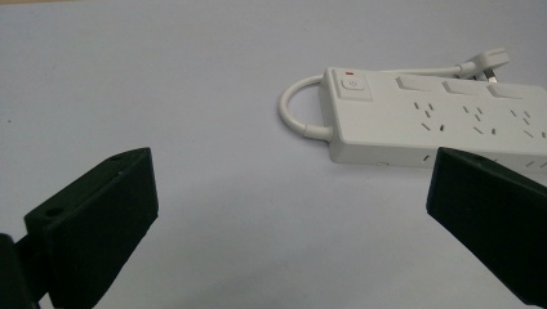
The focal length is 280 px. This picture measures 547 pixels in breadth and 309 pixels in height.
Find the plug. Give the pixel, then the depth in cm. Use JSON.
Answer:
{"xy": [487, 62], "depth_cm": 26.9}

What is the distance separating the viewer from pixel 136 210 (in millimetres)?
82

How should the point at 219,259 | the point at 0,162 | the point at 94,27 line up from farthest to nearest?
1. the point at 94,27
2. the point at 0,162
3. the point at 219,259

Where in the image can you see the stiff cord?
(292, 122)

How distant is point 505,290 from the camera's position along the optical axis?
171 mm

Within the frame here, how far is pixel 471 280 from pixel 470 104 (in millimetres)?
143

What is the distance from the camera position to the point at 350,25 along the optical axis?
1.128ft

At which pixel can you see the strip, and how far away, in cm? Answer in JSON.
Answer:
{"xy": [413, 121], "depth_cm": 21.6}

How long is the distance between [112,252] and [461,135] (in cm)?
23.6

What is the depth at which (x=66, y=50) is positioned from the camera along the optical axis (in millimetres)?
256

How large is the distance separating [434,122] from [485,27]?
277 millimetres

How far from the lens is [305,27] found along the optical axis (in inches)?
12.91

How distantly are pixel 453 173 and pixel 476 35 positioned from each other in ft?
1.281

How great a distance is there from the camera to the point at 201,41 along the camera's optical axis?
28.8 cm

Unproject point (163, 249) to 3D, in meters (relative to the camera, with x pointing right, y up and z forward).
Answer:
(-0.064, -0.055, 0.163)

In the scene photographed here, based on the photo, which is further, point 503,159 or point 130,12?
point 130,12

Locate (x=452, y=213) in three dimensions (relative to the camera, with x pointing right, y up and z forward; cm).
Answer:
(5.4, -1.8, 8.4)

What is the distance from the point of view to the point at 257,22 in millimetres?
322

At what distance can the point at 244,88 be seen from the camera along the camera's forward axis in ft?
0.830

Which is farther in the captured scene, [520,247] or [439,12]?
[439,12]
